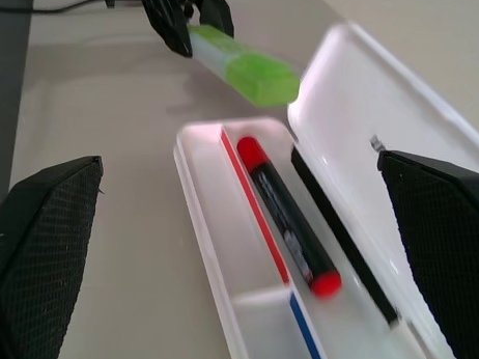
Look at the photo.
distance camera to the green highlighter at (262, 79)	9 inches
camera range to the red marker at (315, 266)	9 inches
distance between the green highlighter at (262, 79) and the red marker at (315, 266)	4 inches
